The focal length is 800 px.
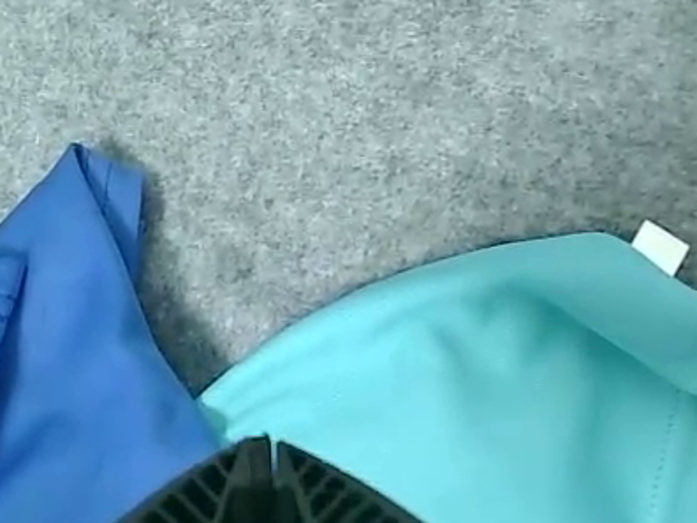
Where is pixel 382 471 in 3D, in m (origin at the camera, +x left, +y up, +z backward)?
(-0.009, -0.054, -0.205)

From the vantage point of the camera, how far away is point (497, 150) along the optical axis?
0.231 meters

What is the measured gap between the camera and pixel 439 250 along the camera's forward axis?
0.756 feet

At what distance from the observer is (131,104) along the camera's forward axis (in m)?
0.246

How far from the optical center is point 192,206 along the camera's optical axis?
24.3 centimetres

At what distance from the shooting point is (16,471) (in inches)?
8.48

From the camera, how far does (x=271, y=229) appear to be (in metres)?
0.239

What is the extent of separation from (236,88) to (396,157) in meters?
0.052

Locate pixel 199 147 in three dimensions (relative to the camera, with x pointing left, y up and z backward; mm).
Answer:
(45, 35, -243)

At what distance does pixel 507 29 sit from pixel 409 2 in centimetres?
2.9

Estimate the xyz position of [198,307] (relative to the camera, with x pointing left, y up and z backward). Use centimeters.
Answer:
(4.6, -1.4, -24.0)

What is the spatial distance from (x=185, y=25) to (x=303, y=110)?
4.4cm

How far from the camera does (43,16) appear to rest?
249 millimetres

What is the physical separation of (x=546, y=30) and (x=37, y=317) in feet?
0.536

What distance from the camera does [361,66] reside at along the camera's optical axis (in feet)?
0.776

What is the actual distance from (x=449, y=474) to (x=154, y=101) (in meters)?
0.140

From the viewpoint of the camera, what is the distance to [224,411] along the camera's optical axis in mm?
222

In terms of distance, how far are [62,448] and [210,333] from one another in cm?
5.3
